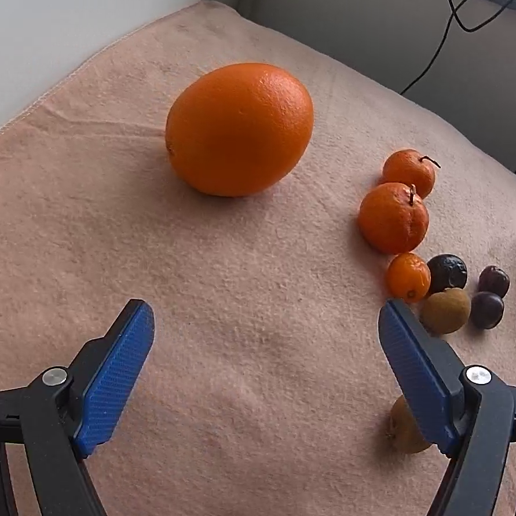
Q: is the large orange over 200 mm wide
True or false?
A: False
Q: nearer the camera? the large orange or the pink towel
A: The pink towel, I think.
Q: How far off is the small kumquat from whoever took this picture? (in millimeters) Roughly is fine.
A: Roughly 170 mm.
